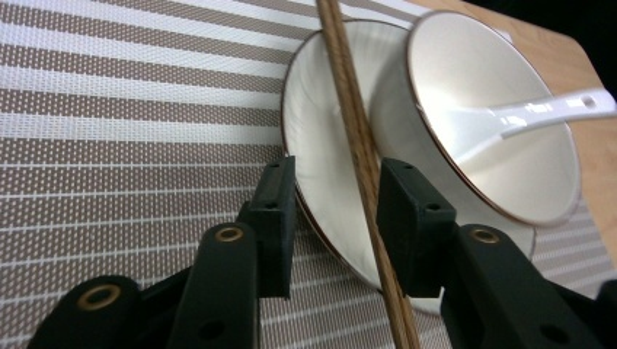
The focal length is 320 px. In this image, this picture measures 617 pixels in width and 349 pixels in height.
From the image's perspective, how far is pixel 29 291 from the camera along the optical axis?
0.370ft

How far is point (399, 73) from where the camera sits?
0.439 ft

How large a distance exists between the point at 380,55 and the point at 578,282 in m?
0.239

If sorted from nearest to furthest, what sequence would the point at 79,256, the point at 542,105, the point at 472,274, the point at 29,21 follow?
the point at 472,274, the point at 79,256, the point at 29,21, the point at 542,105

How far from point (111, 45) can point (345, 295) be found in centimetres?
17.4

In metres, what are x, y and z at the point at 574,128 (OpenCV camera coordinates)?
(0.291, -0.051, 0.343)

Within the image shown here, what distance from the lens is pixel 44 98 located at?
13.6 cm

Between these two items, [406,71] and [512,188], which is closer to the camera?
[406,71]

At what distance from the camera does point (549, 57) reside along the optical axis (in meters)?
0.384

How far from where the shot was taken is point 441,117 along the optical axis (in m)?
0.184

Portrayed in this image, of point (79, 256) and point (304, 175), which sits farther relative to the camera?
point (304, 175)

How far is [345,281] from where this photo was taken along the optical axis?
0.165 m

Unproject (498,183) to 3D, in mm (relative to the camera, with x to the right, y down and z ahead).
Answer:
(116, 6, 192)

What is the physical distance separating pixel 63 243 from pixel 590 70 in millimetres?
592

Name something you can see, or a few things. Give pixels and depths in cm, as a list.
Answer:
- single wooden chopstick [357,137]: 15.4 cm
- white ceramic spoon [524,115]: 17.4 cm
- saucer [313,131]: 18.0 cm

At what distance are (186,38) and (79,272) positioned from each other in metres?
0.129

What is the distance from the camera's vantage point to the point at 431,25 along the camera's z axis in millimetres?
157

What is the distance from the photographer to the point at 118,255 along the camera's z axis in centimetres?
12.8
